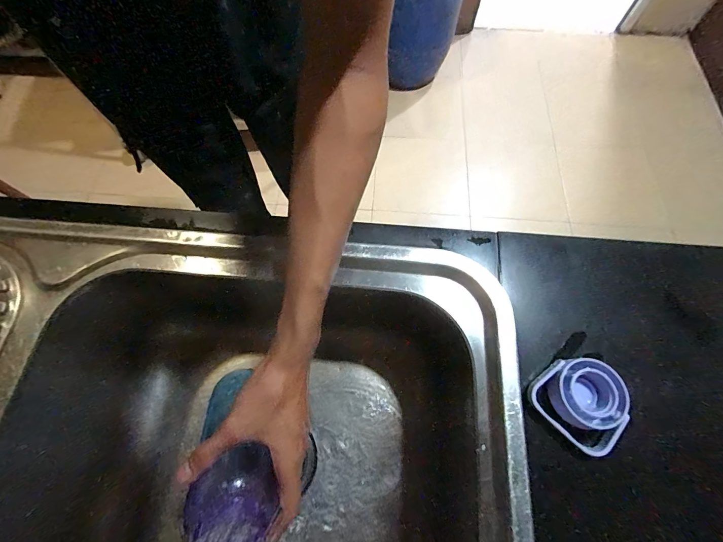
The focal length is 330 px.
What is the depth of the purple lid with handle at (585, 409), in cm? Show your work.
Opposite edges: (549, 365), (621, 437)
Physical size ≈ 9.3 cm
Size in pixels = √((621 - 549)² + (437 - 365)²) = 102 px
Distance = focal length · physical size / size in pixels = 330 · 9.3 / 102 = 30.1 cm
